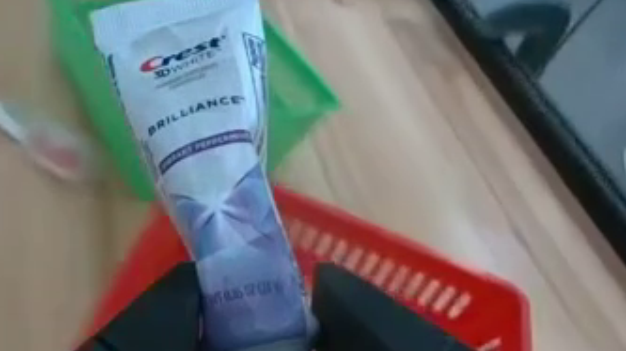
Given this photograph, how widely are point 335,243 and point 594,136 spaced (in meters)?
2.247

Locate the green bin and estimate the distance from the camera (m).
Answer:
[294,92], 0.331 m

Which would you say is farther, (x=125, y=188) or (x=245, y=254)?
(x=125, y=188)

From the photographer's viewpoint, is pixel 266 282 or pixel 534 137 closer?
pixel 266 282

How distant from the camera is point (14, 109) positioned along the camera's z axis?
306mm

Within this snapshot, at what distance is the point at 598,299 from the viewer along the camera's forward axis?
1.214 feet

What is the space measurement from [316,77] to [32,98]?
0.155 meters

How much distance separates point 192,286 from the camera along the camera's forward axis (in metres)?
0.091

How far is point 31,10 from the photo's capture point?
37.1 centimetres

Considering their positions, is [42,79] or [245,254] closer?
[245,254]

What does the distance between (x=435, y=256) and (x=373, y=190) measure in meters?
0.109

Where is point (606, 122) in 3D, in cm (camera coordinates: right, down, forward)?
(103.1, -18.8, 238.5)

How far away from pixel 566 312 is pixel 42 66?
32.3cm

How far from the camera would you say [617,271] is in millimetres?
393

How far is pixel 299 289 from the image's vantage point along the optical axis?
9.8cm

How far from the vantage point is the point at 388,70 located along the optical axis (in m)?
0.465

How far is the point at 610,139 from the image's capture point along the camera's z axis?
2.305 m

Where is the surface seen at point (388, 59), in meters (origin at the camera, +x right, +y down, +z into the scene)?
(0.054, -0.088, 0.476)
